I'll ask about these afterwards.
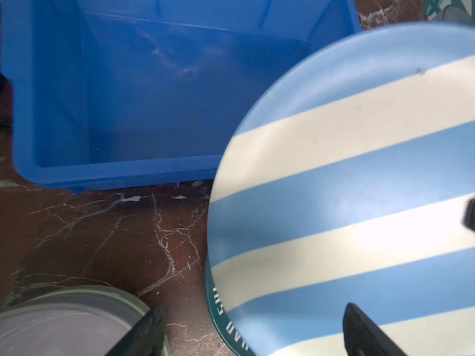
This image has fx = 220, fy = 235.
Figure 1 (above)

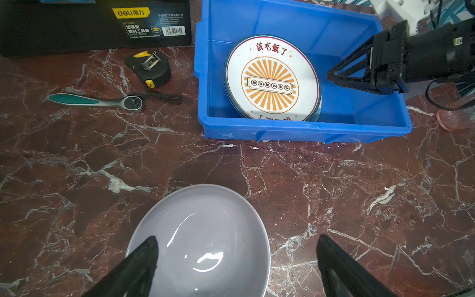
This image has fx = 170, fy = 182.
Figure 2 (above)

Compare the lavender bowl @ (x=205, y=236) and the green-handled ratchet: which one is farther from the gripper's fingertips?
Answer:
green-handled ratchet
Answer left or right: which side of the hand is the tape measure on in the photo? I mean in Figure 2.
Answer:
left
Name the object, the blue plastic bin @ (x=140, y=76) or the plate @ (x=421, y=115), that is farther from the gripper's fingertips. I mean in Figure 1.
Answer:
blue plastic bin
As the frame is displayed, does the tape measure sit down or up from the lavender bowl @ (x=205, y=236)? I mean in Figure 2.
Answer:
up
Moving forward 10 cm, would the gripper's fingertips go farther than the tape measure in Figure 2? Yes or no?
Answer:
no
